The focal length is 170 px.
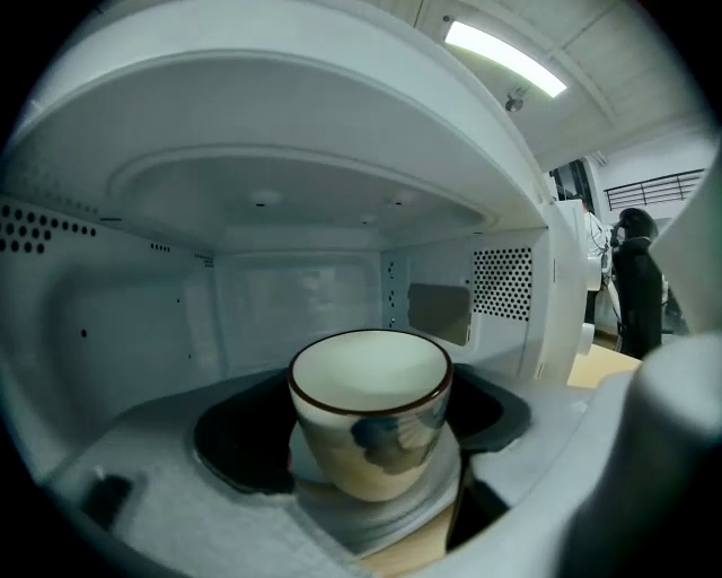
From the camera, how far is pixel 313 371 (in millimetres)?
103

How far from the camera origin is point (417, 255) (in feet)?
0.802

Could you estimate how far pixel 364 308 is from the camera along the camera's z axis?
0.328 meters

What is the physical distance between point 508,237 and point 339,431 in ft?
0.661

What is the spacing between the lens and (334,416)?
2.96 inches

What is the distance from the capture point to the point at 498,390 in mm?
75

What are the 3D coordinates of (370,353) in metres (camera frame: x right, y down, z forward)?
(0.004, 0.047, 0.117)

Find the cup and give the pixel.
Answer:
[369,405]

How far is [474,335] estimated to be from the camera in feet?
0.553

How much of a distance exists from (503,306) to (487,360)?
6.2cm

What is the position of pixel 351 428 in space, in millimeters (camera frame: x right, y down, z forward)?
(-7, 73, 74)

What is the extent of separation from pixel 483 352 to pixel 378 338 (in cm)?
12.7

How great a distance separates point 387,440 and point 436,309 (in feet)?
0.579

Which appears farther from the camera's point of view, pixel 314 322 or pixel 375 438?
pixel 314 322

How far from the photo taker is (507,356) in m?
0.133

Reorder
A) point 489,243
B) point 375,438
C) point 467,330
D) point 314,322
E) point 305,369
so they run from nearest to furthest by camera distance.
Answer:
point 375,438
point 305,369
point 489,243
point 467,330
point 314,322

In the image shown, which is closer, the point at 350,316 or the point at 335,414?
the point at 335,414

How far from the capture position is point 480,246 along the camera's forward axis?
0.157 meters
